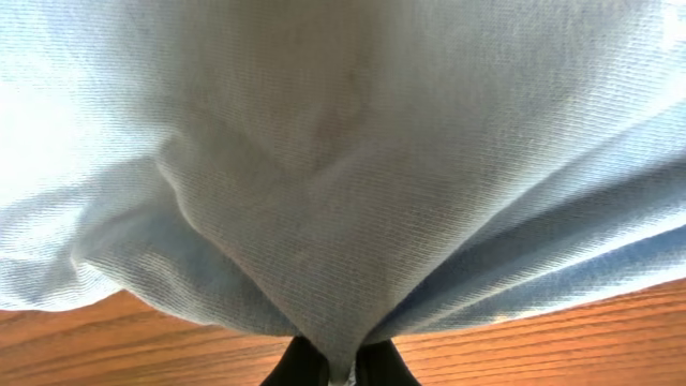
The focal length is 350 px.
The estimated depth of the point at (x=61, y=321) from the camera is 5.5 inches.
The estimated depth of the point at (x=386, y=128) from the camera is 3.8 inches.
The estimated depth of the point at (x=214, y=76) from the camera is 3.7 inches.
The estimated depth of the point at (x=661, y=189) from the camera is 4.0 inches.
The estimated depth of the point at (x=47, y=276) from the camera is 4.7 inches.
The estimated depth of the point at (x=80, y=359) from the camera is 6.1 inches.
